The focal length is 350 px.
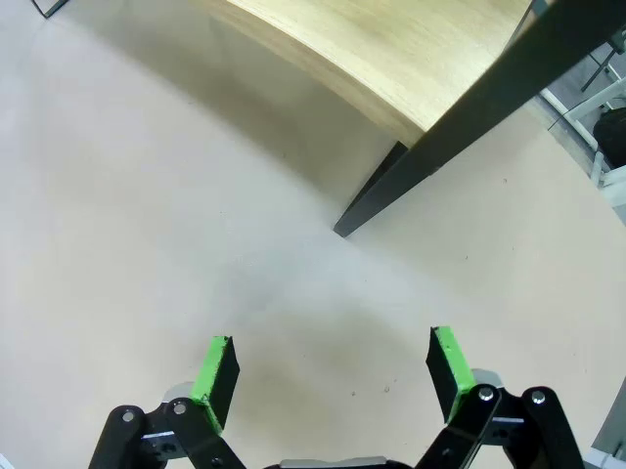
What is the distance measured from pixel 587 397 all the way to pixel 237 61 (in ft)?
1.608

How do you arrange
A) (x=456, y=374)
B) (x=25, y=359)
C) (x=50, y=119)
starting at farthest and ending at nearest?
(x=50, y=119) → (x=25, y=359) → (x=456, y=374)

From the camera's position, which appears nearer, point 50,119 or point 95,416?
point 95,416

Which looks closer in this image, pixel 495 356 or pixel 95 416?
pixel 95 416

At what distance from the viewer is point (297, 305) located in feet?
0.828

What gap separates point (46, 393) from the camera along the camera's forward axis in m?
0.218

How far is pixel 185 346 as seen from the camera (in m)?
0.239

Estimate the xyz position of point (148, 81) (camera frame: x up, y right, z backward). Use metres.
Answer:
(0.140, -0.144, -0.262)

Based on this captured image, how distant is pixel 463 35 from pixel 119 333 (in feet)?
0.931

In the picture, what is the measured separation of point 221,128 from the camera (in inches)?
10.37

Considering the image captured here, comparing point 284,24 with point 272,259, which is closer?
point 284,24

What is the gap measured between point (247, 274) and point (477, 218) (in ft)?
0.640

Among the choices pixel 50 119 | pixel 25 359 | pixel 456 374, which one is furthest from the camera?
pixel 50 119

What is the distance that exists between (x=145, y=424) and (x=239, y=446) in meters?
0.169

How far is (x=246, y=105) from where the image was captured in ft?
0.879

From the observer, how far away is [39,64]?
0.825 ft

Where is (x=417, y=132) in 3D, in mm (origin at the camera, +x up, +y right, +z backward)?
(36, 34, -107)

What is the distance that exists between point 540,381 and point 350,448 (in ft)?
0.626

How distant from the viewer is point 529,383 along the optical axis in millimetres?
265

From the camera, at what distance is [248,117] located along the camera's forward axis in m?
0.267

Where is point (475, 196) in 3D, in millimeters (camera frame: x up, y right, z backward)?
(39, 141, -281)

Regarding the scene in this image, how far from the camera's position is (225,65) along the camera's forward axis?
27.1cm

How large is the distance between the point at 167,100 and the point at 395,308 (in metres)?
0.251
